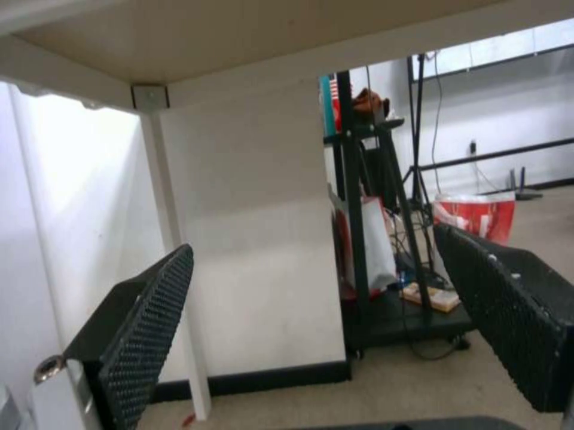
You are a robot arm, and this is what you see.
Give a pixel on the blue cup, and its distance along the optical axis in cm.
I can't find the blue cup in this picture.

